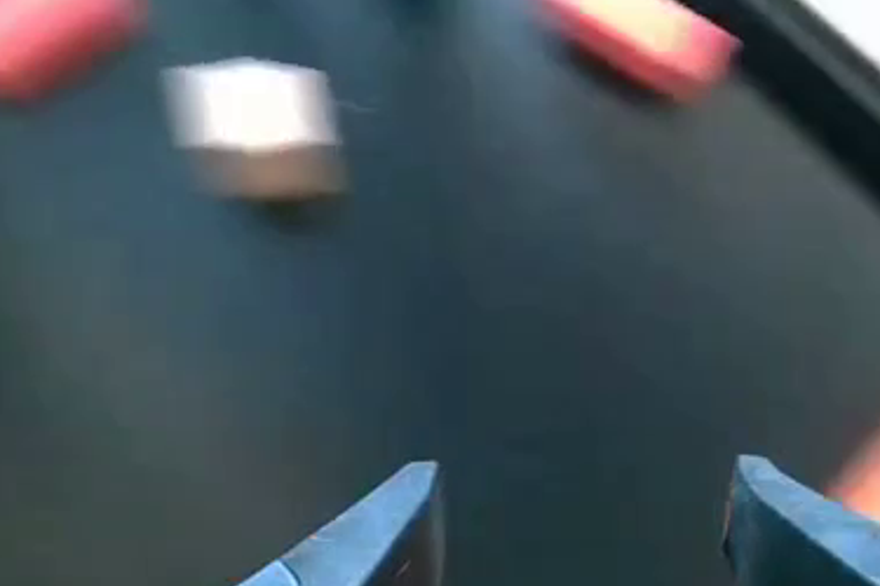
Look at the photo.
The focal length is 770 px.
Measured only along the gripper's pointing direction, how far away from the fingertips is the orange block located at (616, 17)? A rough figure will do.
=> 22 cm.
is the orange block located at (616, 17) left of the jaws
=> No.
